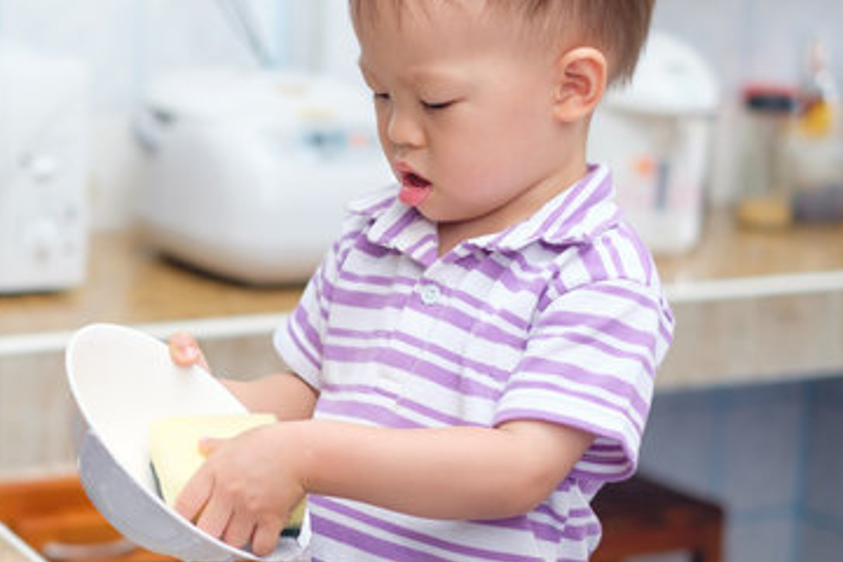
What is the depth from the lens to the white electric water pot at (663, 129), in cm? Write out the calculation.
Opposite edges: (680, 38), (650, 249)
Real span across the view ≈ 29.4 cm
Span in the image = √((680 - 650)² + (249 - 38)²) = 213 px
Focal length ≈ 1670 px
Depth = focal length · real span / span in the image = 1670 · 29.4 / 213 = 230.5 cm
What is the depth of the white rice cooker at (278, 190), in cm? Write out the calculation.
Opposite edges: (136, 176), (390, 176)
Real span across the view ≈ 31.4 cm
Span in the image = 390 - 136 = 254 px
Depth = focal length · real span / span in the image = 1670 · 31.4 / 254 = 206.4 cm
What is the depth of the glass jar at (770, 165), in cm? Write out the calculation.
Opposite edges: (769, 83), (764, 229)
Real span across the view ≈ 23.5 cm
Span in the image = √((769 - 764)² + (229 - 83)²) = 146 px
Depth = focal length · real span / span in the image = 1670 · 23.5 / 146 = 268.8 cm
